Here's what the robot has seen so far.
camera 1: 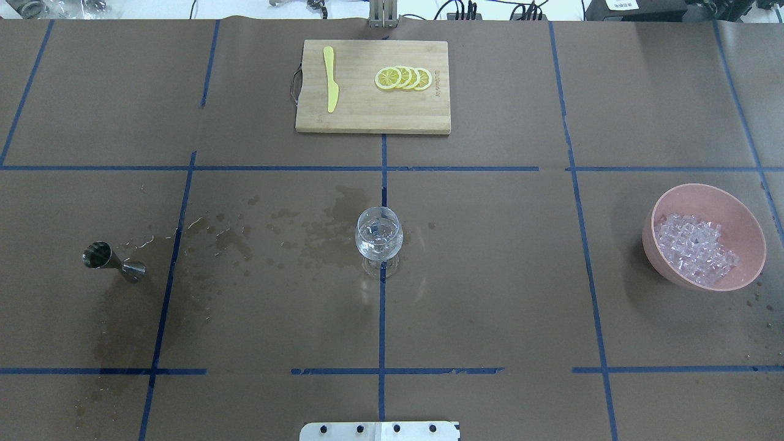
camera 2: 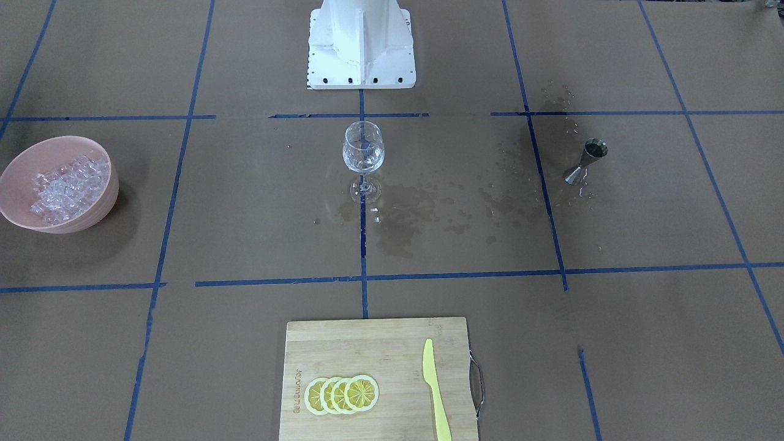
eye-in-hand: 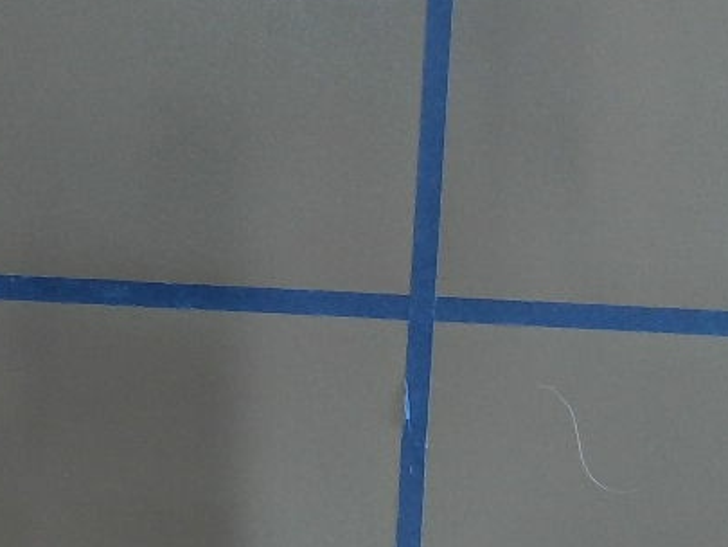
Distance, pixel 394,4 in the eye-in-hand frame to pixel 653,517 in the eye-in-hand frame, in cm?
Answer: Estimated: 22.8cm.
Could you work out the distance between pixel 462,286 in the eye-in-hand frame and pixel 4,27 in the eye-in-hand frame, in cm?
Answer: About 20.8cm, straight-line.
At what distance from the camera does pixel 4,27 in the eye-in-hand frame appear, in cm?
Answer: The camera is 32.5cm from pixel 4,27 in the eye-in-hand frame.
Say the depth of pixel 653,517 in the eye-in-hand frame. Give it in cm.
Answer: Close to 33.5cm.
